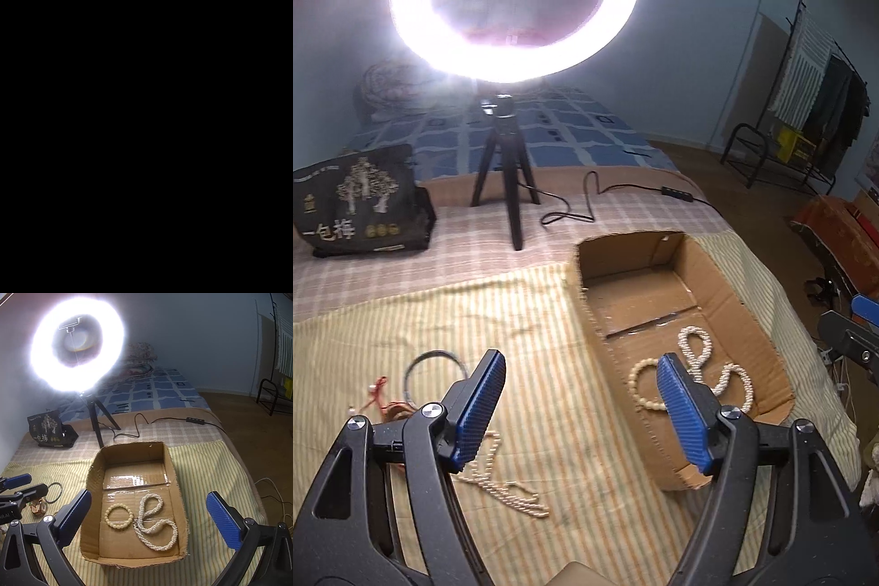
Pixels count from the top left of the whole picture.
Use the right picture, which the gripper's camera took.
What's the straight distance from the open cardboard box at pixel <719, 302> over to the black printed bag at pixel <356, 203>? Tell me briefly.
Approximately 0.481 m.

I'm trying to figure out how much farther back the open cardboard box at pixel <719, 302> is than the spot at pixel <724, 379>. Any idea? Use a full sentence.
The open cardboard box at pixel <719, 302> is 0.045 m farther back.

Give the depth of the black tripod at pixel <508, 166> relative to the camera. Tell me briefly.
About 0.314 m.

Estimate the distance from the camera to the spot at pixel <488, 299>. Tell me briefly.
Roughly 0.302 m from the viewpoint.

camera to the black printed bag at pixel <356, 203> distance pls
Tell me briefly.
Approximately 0.253 m.

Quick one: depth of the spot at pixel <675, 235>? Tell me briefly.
Somewhere near 0.341 m.

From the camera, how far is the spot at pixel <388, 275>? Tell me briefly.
The spot at pixel <388, 275> sits about 0.296 m away.

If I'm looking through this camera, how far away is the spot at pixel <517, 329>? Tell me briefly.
Roughly 0.289 m from the viewpoint.

